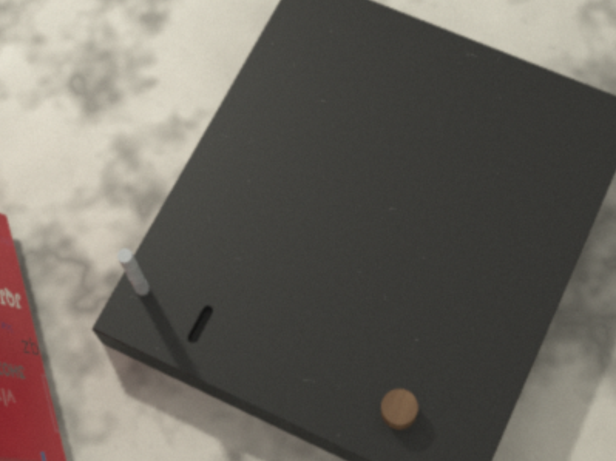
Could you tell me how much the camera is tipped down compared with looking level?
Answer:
~68 degrees
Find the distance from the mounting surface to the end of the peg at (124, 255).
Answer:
~4 cm
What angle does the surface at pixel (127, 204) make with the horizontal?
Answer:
~0 degrees
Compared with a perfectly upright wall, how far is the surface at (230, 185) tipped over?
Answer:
~90 degrees
